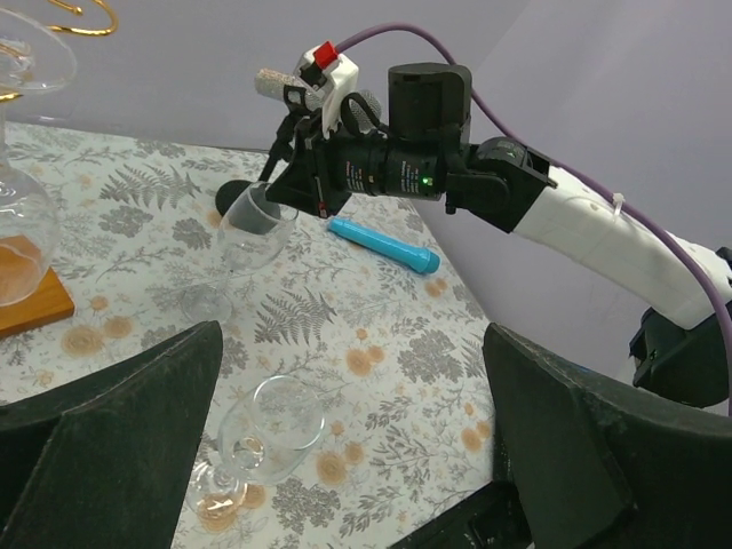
**depth of the point at (98,348)
Tell me briefly.**
The camera is 50.2 cm from the point at (98,348).

**depth of the point at (360,490)
Tell me briefly.**
The camera is 56.1 cm from the point at (360,490).

**depth of the point at (469,410)
Tell me briefly.**
The camera is 74.8 cm from the point at (469,410).

**depth of the point at (679,321)
Tell me briefly.**
The camera is 39.4 cm from the point at (679,321).

**depth of the point at (402,138)
Tell me briefly.**
The camera is 40.6 cm from the point at (402,138).

**depth of the point at (390,118)
Tell me briefly.**
The camera is 40.3 cm from the point at (390,118).

